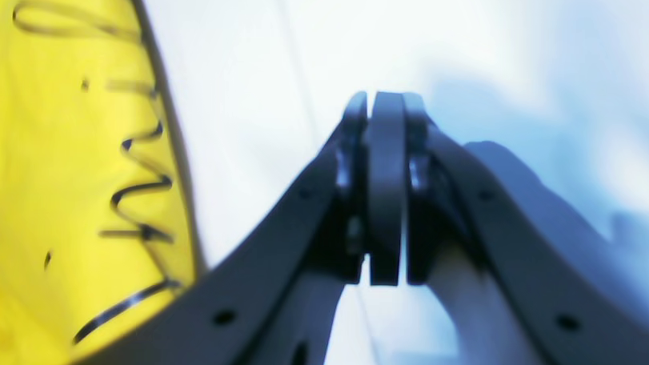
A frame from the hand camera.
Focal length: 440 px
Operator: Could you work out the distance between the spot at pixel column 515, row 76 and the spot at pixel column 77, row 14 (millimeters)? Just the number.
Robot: 216
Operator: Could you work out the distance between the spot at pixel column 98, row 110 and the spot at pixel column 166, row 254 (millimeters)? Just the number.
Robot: 80
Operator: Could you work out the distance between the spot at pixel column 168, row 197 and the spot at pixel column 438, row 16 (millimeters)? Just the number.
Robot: 157
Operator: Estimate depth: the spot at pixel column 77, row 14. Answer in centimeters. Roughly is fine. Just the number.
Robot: 24
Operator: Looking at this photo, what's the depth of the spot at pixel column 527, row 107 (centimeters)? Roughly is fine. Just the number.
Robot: 15
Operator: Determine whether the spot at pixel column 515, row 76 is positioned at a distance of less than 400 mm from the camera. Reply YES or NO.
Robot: YES
